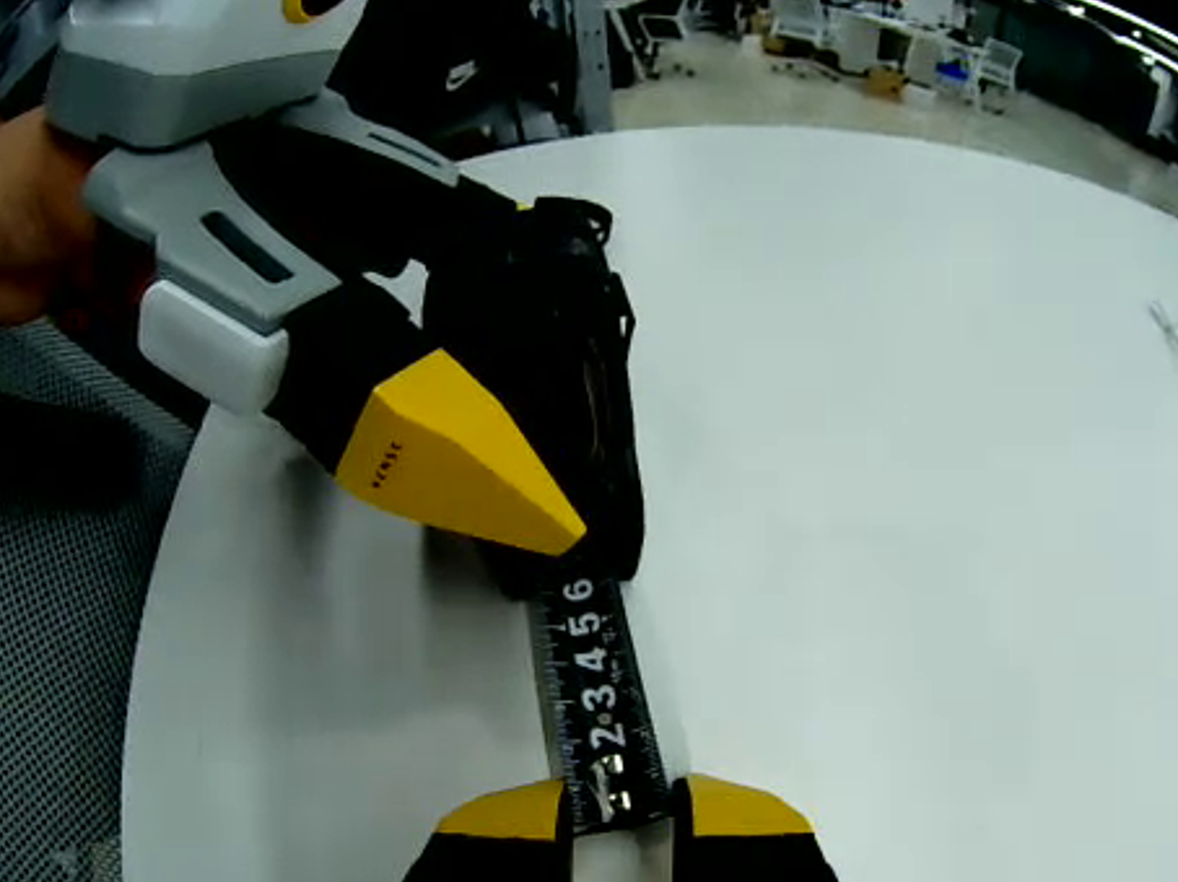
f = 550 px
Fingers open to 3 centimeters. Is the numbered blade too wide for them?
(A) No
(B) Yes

A

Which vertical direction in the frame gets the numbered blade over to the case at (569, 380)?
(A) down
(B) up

B

